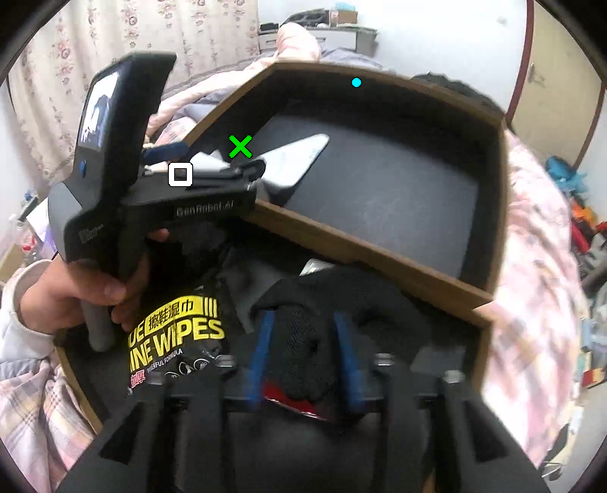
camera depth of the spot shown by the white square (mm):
121
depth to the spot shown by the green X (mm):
273
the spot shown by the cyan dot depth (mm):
209
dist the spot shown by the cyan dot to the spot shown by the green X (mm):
167
